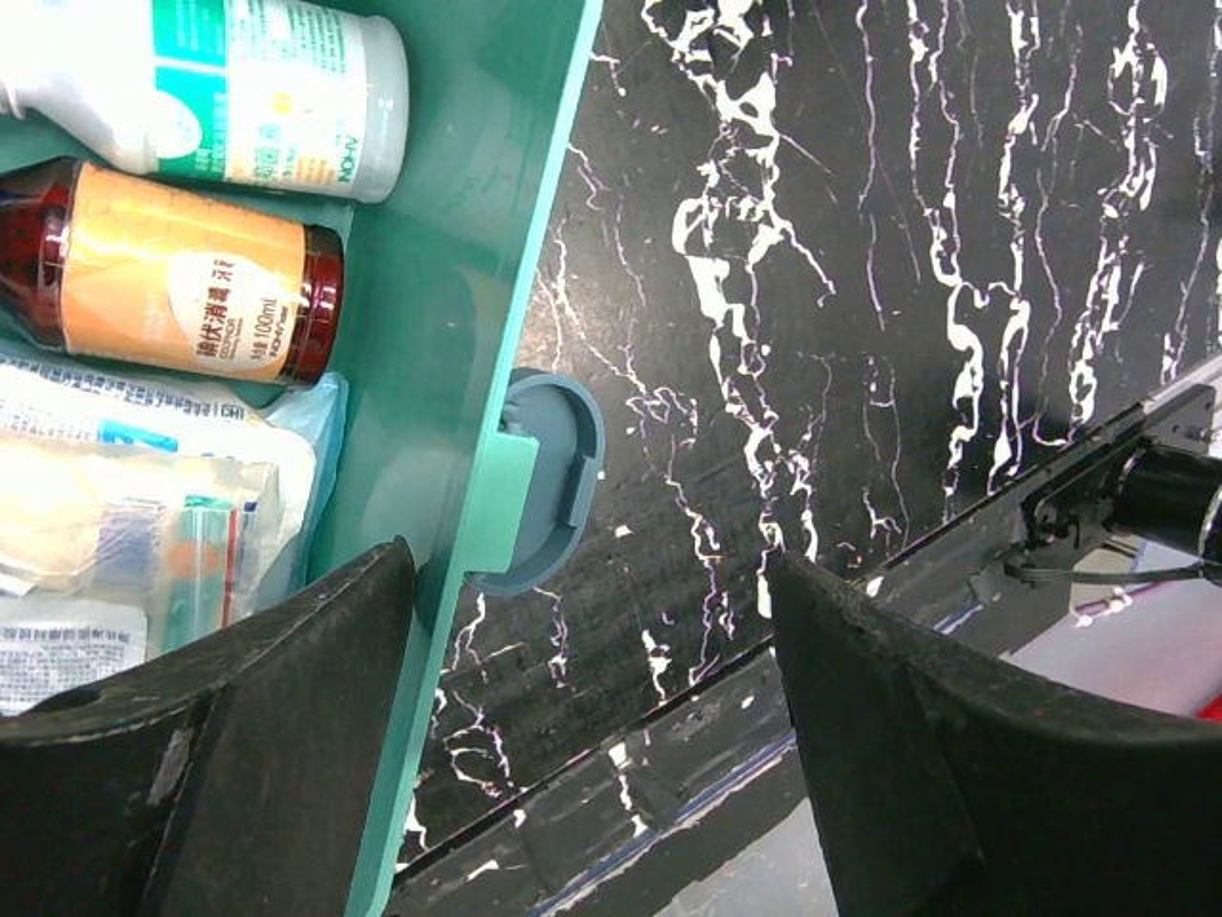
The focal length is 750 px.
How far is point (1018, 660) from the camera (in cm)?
50.5
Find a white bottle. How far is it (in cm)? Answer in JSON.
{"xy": [230, 77], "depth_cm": 16.2}
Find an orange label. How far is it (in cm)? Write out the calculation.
Pixel: (172, 277)
Opposite edges: (169, 366), (195, 196)
Apparent size = sqrt((195 - 169)**2 + (366 - 196)**2) = 172 px
True size ~ 4.0 cm
Depth = focal length * true size / apparent size = 750 * 4.0 / 172 = 17.4 cm
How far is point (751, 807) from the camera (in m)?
0.409
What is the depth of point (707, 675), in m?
0.361
